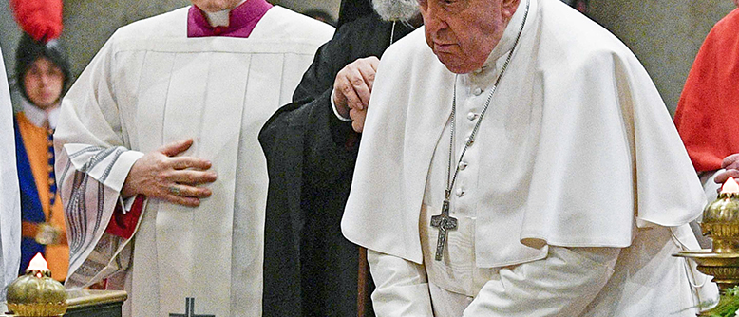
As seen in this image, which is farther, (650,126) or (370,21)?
(370,21)

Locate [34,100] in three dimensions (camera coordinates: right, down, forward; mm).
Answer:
(-1288, -226, 8342)

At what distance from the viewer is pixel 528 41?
13.4 feet

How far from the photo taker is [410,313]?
13.6 feet

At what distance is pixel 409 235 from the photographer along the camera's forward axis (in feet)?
13.8

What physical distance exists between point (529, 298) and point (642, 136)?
386mm

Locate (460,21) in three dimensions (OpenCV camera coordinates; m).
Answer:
(0.17, -0.25, 3.93)

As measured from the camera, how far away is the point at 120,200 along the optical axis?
5492mm

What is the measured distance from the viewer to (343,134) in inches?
190

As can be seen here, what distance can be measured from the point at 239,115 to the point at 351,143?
29.2 inches

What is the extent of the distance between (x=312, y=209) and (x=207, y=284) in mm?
559

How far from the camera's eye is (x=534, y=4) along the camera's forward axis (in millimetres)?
4117

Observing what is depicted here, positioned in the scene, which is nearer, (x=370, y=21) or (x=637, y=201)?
(x=637, y=201)

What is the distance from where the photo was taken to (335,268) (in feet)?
16.5

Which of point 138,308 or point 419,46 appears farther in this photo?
point 138,308

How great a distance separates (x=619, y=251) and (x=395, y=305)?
17.5 inches

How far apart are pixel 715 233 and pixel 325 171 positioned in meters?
1.40

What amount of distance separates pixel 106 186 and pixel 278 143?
0.65m

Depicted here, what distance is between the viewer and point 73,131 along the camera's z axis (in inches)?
222

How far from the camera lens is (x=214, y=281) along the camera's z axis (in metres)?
5.49

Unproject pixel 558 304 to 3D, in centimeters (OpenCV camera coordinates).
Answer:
(35, 27, 396)
